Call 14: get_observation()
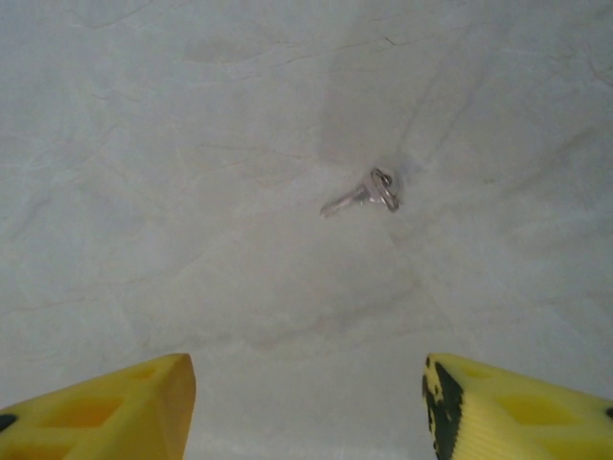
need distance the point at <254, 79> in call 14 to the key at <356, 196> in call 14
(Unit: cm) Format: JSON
{"value_cm": 7.9}
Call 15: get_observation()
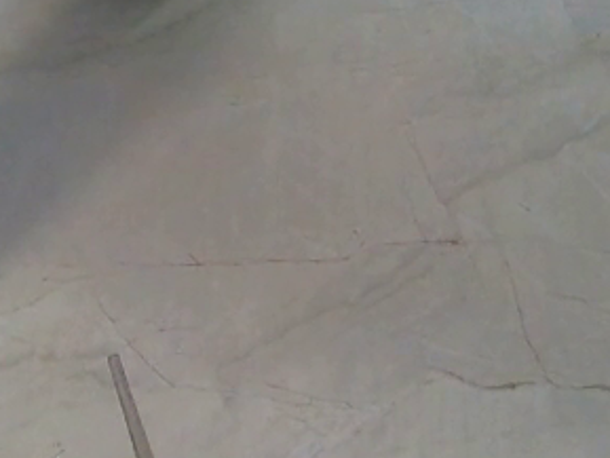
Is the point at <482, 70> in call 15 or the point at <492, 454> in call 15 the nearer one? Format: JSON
{"value": "point at <492, 454> in call 15"}
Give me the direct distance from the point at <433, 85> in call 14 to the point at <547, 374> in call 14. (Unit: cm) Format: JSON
{"value_cm": 13.8}
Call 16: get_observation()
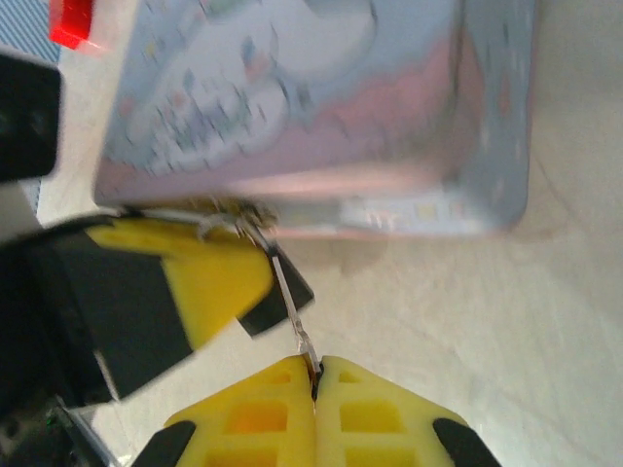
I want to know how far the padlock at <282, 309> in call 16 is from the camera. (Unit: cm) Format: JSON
{"value_cm": 14.9}
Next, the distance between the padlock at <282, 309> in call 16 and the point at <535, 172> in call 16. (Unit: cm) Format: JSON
{"value_cm": 10.6}
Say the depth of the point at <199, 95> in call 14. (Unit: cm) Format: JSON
{"value_cm": 19.7}
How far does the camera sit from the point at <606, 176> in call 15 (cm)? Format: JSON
{"value_cm": 26.7}
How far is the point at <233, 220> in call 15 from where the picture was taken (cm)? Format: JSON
{"value_cm": 31.8}
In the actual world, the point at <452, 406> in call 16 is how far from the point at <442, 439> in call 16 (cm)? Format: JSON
{"value_cm": 10.5}
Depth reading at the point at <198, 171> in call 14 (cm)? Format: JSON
{"value_cm": 19.9}
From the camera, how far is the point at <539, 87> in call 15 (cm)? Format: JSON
{"value_cm": 29.7}
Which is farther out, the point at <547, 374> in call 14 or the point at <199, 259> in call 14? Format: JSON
{"value": "point at <199, 259> in call 14"}
